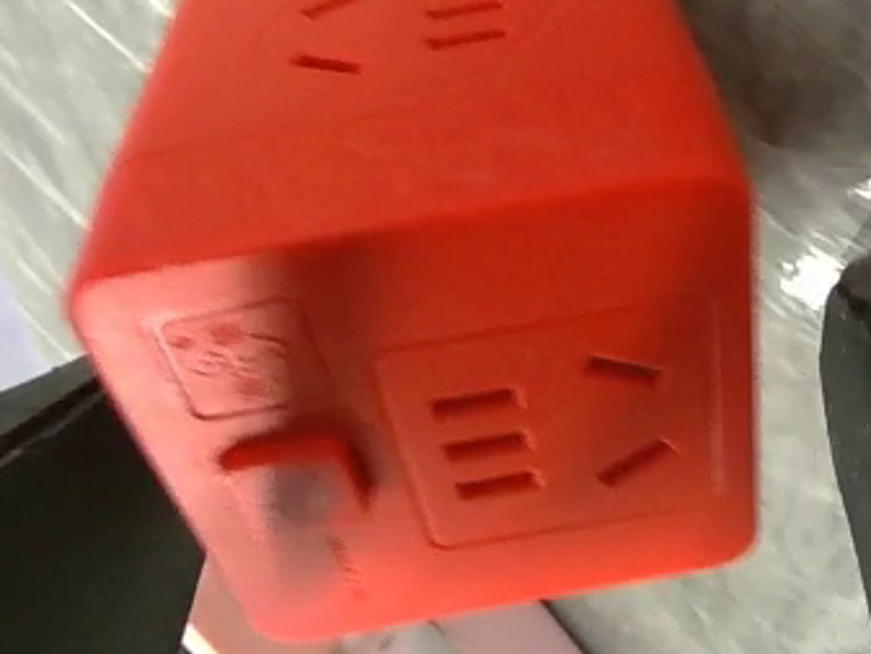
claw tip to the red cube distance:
7 cm
